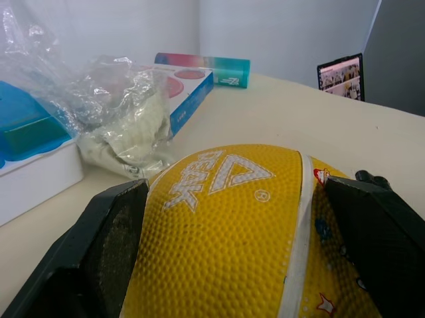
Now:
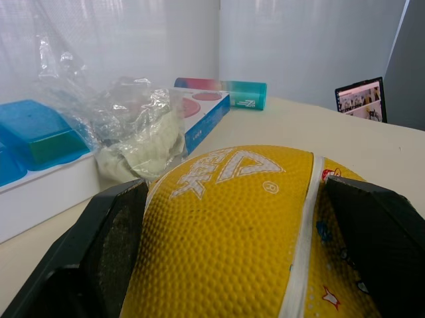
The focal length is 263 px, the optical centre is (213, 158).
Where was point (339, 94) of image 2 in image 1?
[321, 71]
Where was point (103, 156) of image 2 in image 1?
[86, 143]
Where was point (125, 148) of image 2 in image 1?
[110, 134]
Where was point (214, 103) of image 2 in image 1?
[197, 82]
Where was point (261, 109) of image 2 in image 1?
[245, 87]
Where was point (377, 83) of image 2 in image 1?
[357, 59]
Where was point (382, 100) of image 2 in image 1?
[361, 76]
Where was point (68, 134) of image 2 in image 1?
[46, 120]
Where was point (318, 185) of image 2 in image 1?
moved
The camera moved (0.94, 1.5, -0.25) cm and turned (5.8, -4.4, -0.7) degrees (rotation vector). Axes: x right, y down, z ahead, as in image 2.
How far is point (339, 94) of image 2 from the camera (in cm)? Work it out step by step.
Same point in image 1: (321, 71)
Lens distortion: small
Corrected for the turn = (321, 71) rotated by (-5.8, 4.4, 0.7) degrees = (343, 99)
Shift in y = 99 - 94 = 5 px, too small to triangulate
Depth by eye ≈ 85.9 cm
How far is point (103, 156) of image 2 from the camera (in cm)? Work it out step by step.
Same point in image 1: (86, 143)
Lens distortion: small
Corrected for the turn = (86, 143) rotated by (-5.8, 4.4, 0.7) degrees = (110, 168)
Shift in y = 168 - 156 = 12 px
Pixels from centre = 168 - 158 = 10 px
Depth = (focal length × move down - pixels from centre × move ahead) / shift = (263 × 1.5 - 10 × (-0.25)) / 12 = (394.5 - (-2.5)) / 12 = 397 / 12 = 33.1 cm
